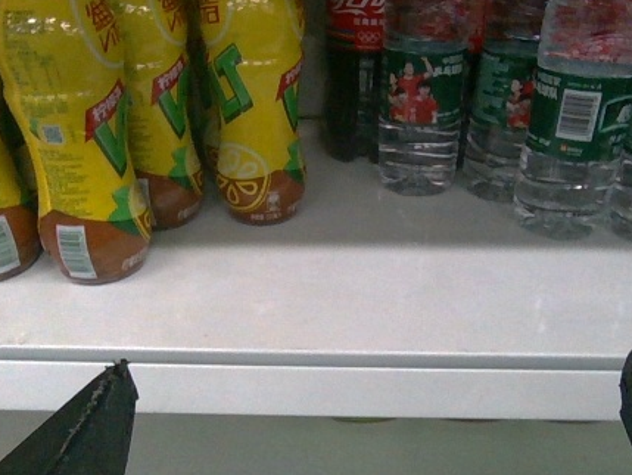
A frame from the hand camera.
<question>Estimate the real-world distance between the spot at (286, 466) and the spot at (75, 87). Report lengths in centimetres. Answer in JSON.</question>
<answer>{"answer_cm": 40.2}</answer>
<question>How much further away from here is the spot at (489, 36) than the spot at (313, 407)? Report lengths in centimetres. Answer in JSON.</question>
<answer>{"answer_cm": 11.9}</answer>
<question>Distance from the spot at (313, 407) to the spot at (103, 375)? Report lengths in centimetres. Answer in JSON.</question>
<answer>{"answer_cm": 24.4}</answer>
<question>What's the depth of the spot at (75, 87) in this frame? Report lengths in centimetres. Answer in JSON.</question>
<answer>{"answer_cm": 31.5}</answer>
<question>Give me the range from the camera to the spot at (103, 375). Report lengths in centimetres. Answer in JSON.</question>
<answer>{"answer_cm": 9.3}</answer>
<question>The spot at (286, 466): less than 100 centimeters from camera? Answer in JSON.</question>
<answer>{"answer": true}</answer>
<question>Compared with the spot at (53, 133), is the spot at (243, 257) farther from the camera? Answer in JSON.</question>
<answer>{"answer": true}</answer>
